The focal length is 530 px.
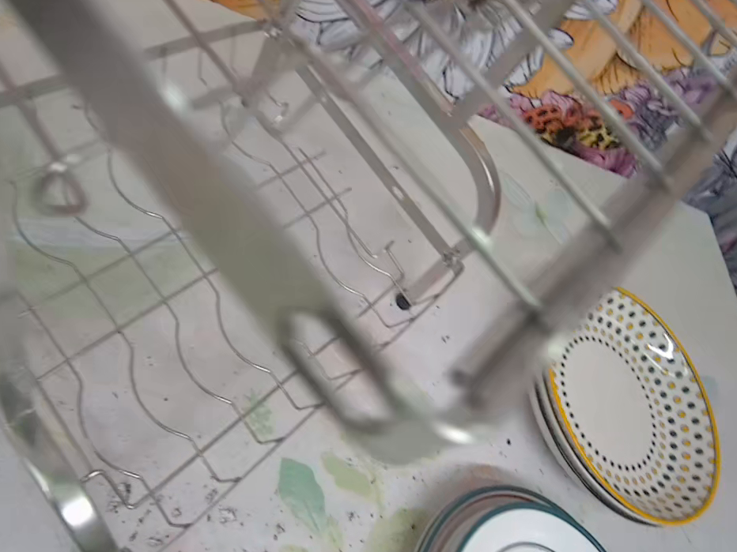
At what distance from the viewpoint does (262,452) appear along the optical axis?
1.179 feet

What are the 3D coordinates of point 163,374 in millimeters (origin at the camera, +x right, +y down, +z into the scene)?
(-142, 64, 348)

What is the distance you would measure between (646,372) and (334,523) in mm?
362

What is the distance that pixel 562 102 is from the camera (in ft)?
2.274

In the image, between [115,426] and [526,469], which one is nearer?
[115,426]

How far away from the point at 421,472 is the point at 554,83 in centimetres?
46.8

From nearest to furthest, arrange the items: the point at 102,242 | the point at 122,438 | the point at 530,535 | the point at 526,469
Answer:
the point at 122,438, the point at 102,242, the point at 530,535, the point at 526,469

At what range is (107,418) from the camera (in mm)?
317

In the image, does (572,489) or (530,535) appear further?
(572,489)

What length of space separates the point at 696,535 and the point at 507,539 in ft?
0.870

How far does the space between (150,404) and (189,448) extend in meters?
0.037

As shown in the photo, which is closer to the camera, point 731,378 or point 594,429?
point 594,429

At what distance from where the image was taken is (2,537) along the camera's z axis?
0.264m

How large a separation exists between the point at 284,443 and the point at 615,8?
53.1cm

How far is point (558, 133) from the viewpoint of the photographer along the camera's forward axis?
29.24 inches

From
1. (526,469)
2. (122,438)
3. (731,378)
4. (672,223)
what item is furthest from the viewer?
(672,223)

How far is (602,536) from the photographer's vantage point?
479mm

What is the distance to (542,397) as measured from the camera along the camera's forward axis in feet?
1.501

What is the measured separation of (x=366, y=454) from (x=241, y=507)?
0.346ft

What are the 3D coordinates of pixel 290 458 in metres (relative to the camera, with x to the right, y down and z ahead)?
(-0.057, 0.122, 0.369)

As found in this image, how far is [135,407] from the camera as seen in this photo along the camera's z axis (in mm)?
329

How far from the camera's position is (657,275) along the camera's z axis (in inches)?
28.19

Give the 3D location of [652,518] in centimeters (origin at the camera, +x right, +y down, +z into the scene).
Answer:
(21.9, 17.9, 43.7)
